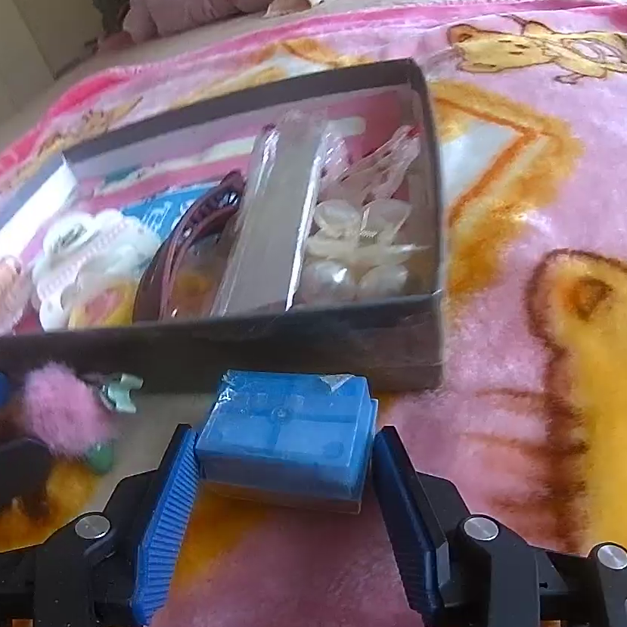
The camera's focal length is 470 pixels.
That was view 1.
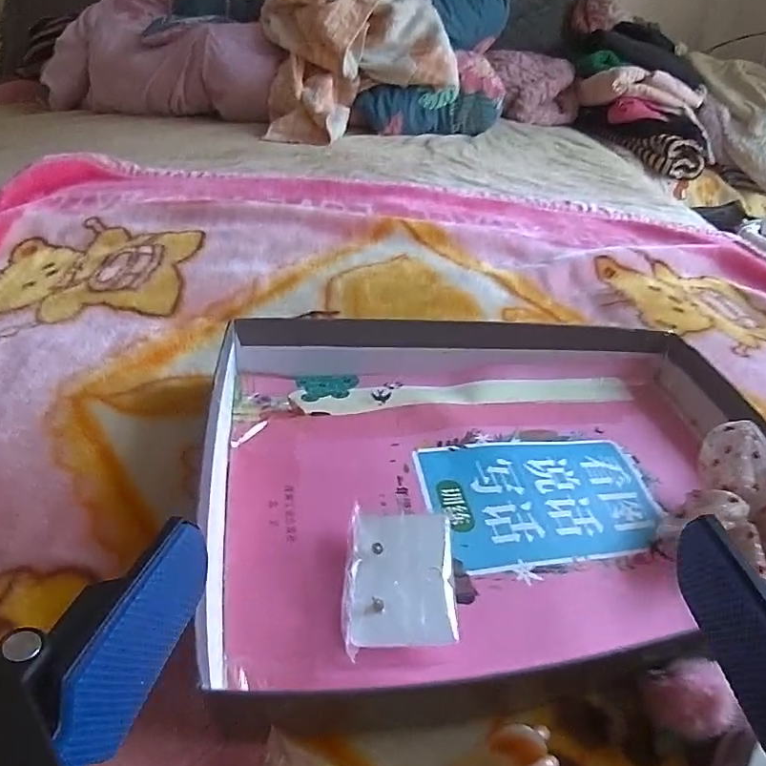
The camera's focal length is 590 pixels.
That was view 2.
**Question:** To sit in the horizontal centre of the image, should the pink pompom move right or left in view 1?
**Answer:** Right

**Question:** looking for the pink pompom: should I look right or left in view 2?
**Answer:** Right

